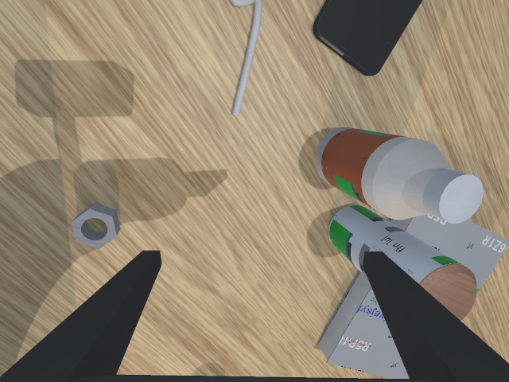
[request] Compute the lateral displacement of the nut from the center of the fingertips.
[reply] Left: 148 mm
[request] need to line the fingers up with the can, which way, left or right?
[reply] Right
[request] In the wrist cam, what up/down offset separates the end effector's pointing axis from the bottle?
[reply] Up: 7 mm
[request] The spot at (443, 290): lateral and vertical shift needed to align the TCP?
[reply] Right: 122 mm, then down: 66 mm
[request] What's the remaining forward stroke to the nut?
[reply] 121 mm
